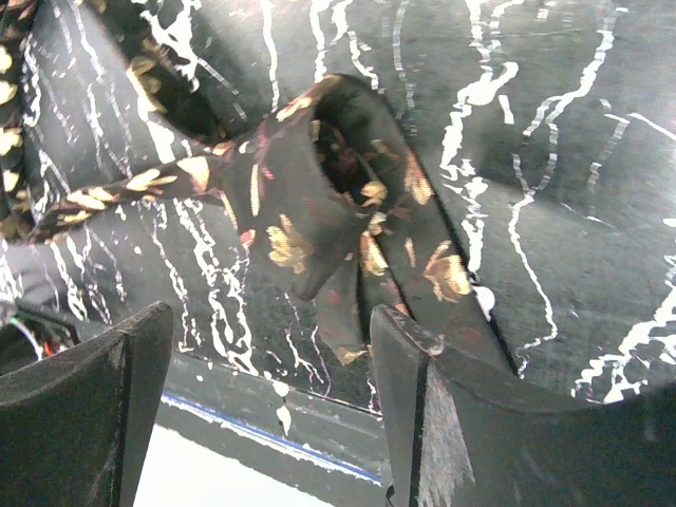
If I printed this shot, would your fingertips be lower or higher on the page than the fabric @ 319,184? lower
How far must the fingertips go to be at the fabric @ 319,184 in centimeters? 5.0
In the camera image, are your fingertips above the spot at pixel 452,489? yes
